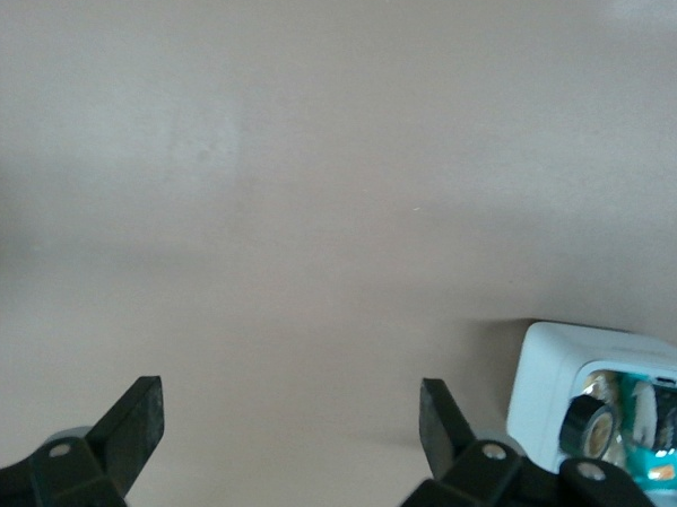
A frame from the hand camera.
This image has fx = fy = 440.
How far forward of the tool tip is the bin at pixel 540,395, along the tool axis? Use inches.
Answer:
9.3 inches
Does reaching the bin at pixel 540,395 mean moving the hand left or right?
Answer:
right
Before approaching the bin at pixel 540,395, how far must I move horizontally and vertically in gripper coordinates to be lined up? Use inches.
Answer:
right: 8.6 inches, down: 4.1 inches
